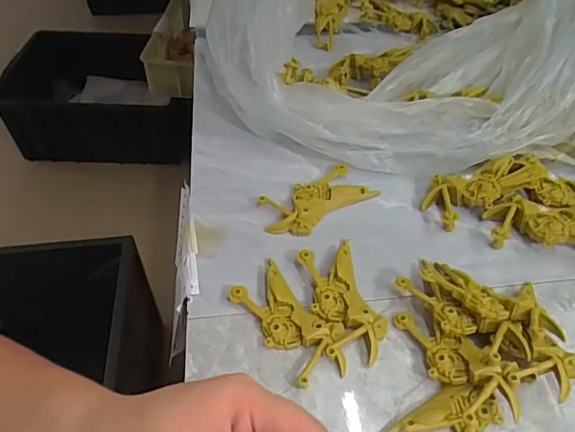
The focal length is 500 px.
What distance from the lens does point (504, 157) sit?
0.434 m

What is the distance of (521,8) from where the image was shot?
21.65 inches

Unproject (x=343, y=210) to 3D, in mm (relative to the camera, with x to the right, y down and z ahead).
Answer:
(50, -5, 442)

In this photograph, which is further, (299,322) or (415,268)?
(415,268)

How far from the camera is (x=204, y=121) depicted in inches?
20.55

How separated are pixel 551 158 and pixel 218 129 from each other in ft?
1.088

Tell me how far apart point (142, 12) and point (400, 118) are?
2.357m

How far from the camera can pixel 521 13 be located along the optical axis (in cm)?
54.4

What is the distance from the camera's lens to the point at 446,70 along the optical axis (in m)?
0.513

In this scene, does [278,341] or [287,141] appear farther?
[287,141]

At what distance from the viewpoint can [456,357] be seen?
33.4cm

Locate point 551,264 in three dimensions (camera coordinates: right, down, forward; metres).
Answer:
(0.218, 0.040, 0.403)

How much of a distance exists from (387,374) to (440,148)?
8.50 inches

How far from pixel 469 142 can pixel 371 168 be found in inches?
3.64

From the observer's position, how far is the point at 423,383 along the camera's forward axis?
336 mm

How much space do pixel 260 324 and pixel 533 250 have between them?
0.239m

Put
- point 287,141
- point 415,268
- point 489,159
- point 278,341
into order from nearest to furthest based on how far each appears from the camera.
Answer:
point 278,341, point 415,268, point 489,159, point 287,141

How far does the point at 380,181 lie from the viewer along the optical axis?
1.538ft

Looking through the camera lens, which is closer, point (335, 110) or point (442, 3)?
point (335, 110)

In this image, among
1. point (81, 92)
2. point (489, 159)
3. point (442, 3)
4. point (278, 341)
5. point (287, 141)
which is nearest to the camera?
point (278, 341)

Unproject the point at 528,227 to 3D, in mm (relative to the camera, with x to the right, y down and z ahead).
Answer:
(204, 10, 413)

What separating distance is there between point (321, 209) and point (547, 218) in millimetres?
191

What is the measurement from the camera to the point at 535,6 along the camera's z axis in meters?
0.543
